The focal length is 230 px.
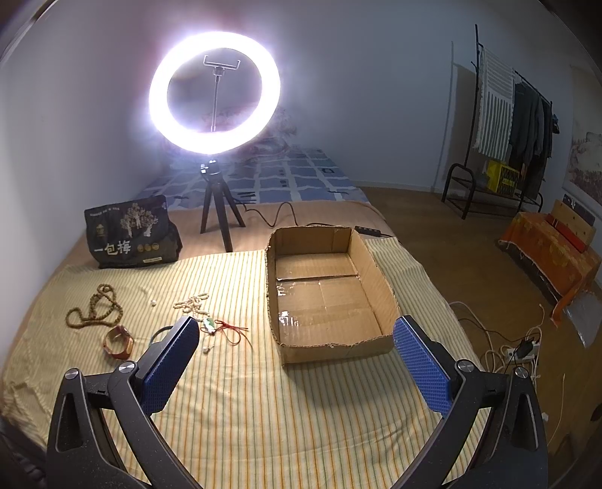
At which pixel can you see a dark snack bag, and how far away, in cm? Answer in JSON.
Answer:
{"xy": [132, 233], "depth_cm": 40.9}

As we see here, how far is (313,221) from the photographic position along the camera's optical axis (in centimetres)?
62.0

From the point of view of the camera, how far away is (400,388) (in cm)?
24.7

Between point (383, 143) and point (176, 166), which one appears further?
point (383, 143)

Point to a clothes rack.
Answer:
[476, 94]

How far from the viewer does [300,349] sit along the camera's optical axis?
0.24 meters

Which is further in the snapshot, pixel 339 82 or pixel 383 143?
pixel 383 143

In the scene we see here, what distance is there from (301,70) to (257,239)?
145.5 centimetres

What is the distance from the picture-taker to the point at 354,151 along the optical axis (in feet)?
5.49

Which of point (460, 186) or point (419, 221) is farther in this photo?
point (460, 186)

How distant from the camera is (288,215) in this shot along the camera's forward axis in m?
0.65

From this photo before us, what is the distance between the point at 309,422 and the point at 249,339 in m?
0.15

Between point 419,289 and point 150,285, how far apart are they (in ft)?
1.75

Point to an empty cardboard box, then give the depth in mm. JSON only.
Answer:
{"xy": [327, 297], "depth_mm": 383}

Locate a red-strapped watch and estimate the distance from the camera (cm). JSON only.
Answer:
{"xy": [119, 340], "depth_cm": 28.0}

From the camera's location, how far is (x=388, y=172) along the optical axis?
1.78m

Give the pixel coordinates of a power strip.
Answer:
(519, 352)

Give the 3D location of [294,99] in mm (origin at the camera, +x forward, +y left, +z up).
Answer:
(1410, 12, 1075)

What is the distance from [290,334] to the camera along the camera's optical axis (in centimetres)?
32.1

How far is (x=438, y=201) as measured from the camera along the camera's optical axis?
1.69 m

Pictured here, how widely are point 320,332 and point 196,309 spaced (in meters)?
0.21

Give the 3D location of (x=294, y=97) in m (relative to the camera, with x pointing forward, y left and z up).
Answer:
(1.399, 0.012, 1.093)

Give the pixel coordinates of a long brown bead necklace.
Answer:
(96,310)
